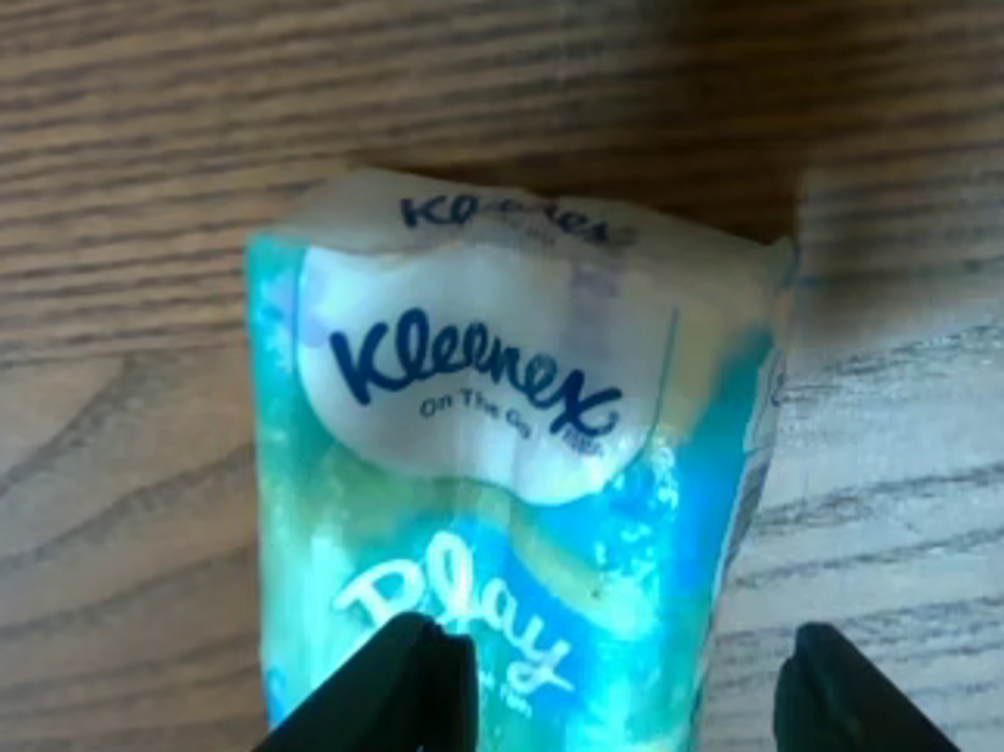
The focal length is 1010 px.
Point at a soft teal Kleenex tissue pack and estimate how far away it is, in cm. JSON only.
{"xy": [517, 343], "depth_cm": 9.3}
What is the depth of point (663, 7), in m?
0.10
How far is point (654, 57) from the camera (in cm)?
10.5
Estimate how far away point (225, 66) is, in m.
0.12
